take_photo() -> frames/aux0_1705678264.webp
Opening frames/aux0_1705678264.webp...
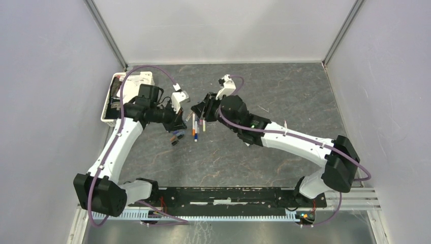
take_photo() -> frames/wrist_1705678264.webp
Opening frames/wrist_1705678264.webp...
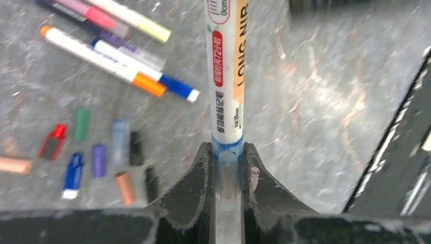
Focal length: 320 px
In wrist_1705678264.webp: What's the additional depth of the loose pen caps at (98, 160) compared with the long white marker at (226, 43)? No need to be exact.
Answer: 22 centimeters behind.
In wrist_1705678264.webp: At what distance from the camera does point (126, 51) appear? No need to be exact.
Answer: About 31 centimeters.
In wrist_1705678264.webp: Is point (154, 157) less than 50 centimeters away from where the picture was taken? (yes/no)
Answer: Yes
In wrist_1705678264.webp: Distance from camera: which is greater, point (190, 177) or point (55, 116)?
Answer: Point (55, 116) lies farther out.
